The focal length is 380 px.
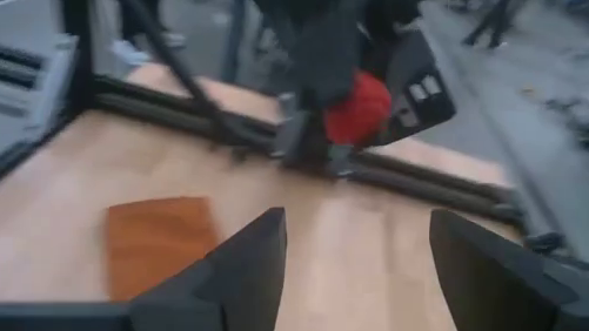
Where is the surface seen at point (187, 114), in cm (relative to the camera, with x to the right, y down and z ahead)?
(-16.8, -8.1, 61.5)

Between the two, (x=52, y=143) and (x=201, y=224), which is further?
(x=52, y=143)

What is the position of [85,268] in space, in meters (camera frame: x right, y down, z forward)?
(-0.209, 0.103, 0.392)

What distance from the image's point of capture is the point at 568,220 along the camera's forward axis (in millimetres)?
2192

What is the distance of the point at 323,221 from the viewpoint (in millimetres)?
528

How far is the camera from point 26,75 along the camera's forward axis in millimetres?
589

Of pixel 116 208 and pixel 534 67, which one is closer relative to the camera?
pixel 116 208

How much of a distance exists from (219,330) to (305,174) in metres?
0.533

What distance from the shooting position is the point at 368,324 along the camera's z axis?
0.417 meters

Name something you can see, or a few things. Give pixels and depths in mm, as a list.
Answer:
- raspberry (354, 107): 146 mm

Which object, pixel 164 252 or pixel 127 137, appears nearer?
pixel 164 252

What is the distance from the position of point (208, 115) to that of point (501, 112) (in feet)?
10.936

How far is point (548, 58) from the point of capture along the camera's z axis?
424.2 cm

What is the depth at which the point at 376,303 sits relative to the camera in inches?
17.38

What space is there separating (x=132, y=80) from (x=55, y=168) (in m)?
0.231

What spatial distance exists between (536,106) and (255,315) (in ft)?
14.142

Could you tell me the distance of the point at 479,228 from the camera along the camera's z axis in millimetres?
89

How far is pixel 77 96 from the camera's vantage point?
571 millimetres
